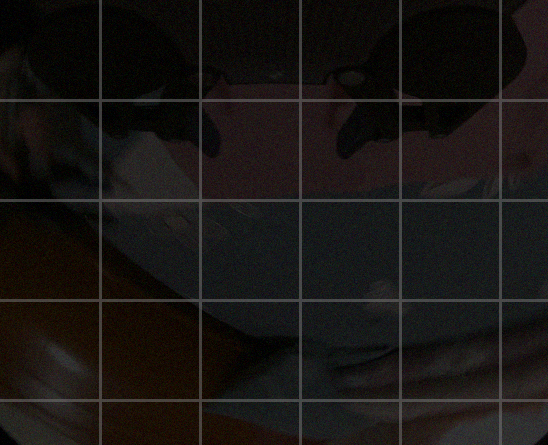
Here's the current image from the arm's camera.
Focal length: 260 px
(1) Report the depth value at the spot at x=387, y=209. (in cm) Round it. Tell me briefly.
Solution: Estimated at 25 centimeters.
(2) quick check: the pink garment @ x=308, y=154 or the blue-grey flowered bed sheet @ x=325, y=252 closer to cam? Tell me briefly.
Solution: Closer: the pink garment
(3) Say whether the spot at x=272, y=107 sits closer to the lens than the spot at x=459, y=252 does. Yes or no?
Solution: Yes.
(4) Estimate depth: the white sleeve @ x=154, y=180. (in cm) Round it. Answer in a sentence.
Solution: It's about 31 centimeters away.
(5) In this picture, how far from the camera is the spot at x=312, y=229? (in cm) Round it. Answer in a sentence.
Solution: It's roughly 30 centimeters from the lens.
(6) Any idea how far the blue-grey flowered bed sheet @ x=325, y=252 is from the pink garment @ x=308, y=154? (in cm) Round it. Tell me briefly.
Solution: 16 centimeters or so.
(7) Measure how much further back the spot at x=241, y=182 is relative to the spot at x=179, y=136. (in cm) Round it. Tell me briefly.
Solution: Close to 17 centimeters.
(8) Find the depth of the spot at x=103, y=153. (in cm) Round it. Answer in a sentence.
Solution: That's 30 centimeters.
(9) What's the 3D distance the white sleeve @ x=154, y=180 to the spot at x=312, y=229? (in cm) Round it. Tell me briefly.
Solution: Somewhere around 21 centimeters.
